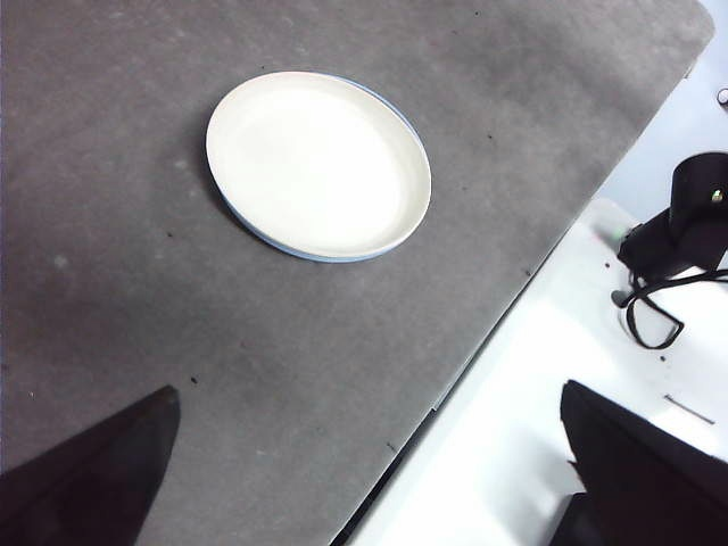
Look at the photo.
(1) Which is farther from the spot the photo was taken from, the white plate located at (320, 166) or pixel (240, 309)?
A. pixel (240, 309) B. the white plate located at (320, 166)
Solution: B.
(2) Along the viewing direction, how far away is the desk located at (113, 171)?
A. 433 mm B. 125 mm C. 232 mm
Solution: A.
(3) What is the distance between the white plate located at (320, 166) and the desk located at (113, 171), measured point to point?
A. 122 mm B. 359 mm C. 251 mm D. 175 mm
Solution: D.
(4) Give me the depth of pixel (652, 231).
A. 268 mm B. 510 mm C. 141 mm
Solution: B.
